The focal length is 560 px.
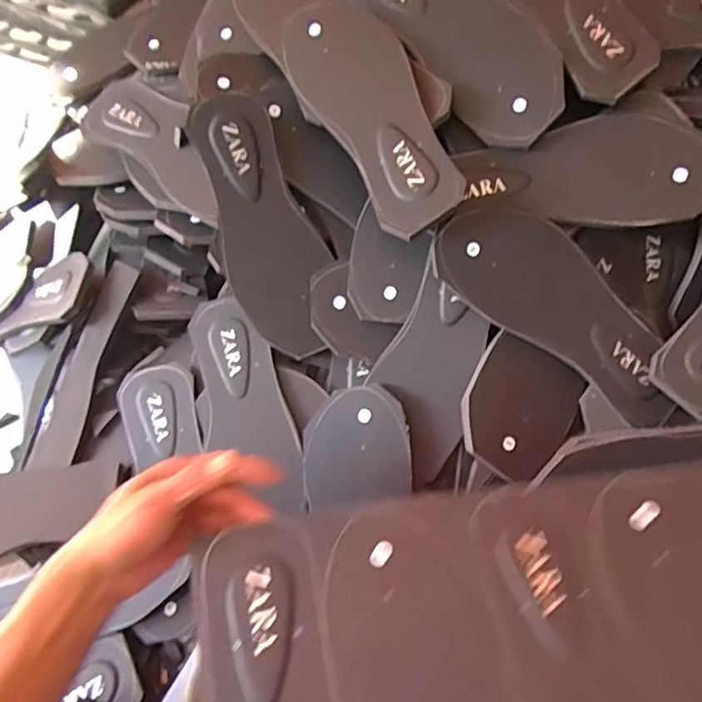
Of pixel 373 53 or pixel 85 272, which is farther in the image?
pixel 85 272

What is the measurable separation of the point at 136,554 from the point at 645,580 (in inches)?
12.39

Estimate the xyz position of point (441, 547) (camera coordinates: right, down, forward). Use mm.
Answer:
(57, 125, 358)

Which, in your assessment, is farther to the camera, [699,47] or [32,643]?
[699,47]

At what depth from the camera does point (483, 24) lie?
509mm

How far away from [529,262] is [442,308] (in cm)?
8.4

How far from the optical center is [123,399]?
575 mm

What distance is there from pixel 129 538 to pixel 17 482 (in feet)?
1.006

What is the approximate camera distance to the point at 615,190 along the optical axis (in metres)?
0.493

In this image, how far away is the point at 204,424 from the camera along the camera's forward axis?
550mm

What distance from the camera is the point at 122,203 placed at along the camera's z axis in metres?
0.643

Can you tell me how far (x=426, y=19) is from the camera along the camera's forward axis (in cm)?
51.7

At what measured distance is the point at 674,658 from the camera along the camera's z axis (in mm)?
312

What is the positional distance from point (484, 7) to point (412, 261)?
0.785ft

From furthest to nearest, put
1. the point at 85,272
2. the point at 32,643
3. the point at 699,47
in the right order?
the point at 85,272 > the point at 699,47 > the point at 32,643

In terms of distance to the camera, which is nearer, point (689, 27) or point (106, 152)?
point (689, 27)

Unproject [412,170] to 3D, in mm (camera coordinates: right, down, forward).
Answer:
(52, -153, 476)

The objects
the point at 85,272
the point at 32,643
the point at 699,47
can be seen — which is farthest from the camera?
the point at 85,272

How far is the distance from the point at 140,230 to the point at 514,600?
502 millimetres

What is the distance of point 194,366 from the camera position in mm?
573

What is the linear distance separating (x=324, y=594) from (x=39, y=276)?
0.498m

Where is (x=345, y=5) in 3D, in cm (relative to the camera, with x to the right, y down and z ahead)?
(-0.5, -32.5, 52.8)

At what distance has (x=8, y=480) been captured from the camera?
0.582 meters
